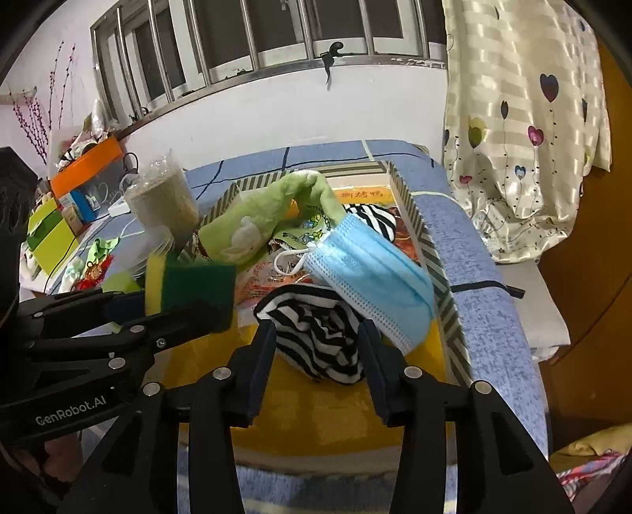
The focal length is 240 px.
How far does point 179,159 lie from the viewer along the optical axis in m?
0.618

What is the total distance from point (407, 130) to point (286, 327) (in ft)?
1.952

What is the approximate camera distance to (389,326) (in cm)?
12.2

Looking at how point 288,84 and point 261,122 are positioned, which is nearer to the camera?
point 288,84

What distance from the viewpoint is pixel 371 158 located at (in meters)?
0.402

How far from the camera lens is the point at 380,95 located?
0.465m

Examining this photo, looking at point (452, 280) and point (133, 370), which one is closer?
point (133, 370)

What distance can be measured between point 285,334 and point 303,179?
0.113 meters

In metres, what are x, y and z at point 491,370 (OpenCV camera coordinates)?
(0.118, 0.070, 0.119)

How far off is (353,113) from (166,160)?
475mm

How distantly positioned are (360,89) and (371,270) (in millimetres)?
542

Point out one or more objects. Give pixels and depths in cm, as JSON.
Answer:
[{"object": "box", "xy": [435, 259], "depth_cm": 16.4}, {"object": "blue mask", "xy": [375, 277], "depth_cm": 13.2}, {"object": "striped cloth", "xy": [316, 336], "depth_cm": 12.6}]

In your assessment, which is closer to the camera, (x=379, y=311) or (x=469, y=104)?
(x=379, y=311)

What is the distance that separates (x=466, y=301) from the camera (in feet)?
0.535

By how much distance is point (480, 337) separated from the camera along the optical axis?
0.139m

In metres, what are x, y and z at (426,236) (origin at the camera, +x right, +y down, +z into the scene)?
(0.091, -0.024, 0.183)

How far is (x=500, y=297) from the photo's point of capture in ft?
0.520

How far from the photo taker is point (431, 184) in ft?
1.014
